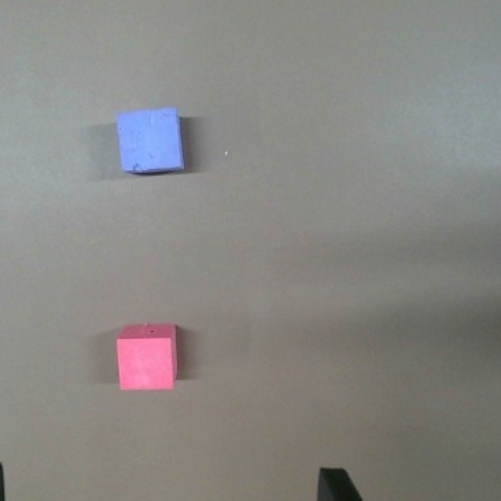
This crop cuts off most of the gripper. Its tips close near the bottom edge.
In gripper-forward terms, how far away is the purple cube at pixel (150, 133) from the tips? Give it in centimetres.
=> 39.6
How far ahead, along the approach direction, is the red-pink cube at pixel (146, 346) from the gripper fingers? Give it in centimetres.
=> 42.1
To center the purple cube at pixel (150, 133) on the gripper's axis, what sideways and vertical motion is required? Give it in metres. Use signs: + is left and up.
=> (0.036, 0.194)
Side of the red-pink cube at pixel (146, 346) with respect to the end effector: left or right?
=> left
